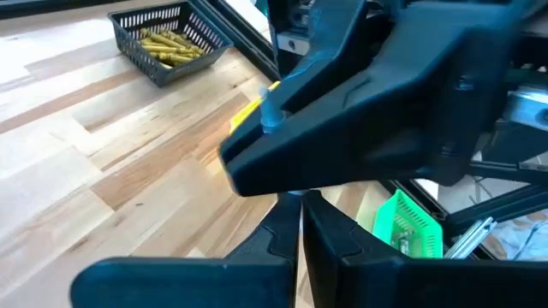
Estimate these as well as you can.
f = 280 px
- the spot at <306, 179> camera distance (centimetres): 9
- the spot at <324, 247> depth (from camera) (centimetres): 7
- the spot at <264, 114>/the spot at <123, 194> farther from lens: spot at <123, 194>
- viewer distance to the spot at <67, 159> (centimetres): 30
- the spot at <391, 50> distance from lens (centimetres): 9
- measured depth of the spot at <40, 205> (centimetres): 26
